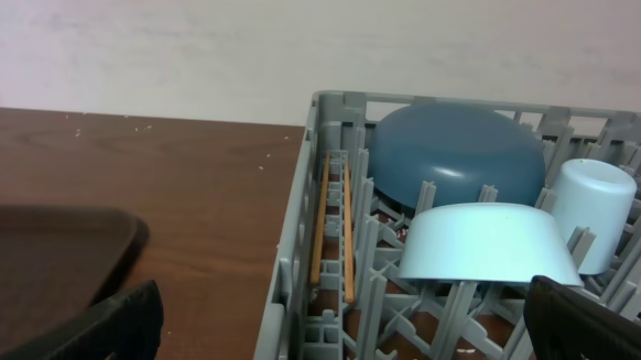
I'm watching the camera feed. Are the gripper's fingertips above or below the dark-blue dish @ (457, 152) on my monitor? below
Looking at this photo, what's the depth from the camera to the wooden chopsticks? 0.351 m
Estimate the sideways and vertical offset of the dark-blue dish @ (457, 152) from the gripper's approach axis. right 0.106 m, down 0.048 m
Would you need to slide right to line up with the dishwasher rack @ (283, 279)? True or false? false
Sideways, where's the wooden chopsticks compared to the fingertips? left 0.024 m
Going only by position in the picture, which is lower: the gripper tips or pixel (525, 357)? pixel (525, 357)
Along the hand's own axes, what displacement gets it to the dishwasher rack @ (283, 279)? left 0.033 m, down 0.061 m, forward 0.084 m
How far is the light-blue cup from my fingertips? 0.296 m
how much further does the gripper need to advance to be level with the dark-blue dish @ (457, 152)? 0.248 m
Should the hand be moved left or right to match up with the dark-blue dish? right
